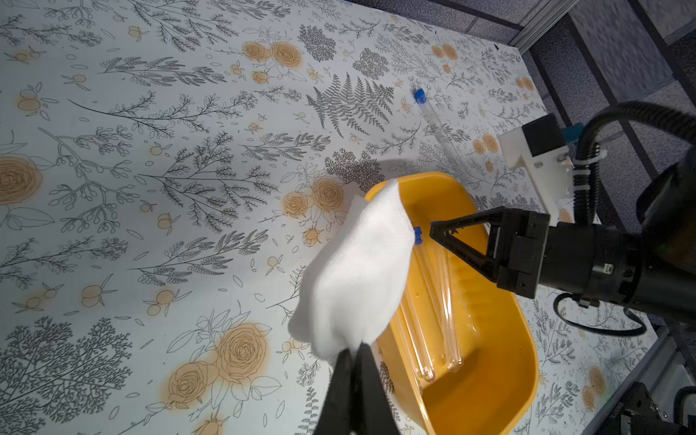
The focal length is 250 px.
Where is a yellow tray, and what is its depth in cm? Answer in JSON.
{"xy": [479, 399], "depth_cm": 26.0}
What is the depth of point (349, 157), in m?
0.324
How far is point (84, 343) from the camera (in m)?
0.178
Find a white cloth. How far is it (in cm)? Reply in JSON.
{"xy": [339, 328], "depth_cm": 9.0}
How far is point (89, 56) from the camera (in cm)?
23.6
